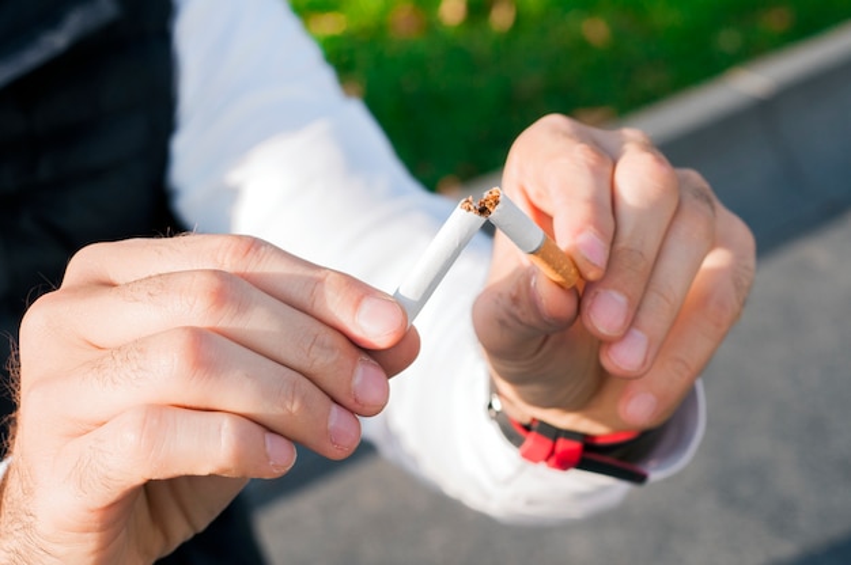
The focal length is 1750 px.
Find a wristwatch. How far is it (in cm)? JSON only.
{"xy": [577, 446], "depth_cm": 56.2}
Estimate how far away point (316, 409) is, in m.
0.438
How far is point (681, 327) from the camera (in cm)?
53.8
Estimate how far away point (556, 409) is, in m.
0.565
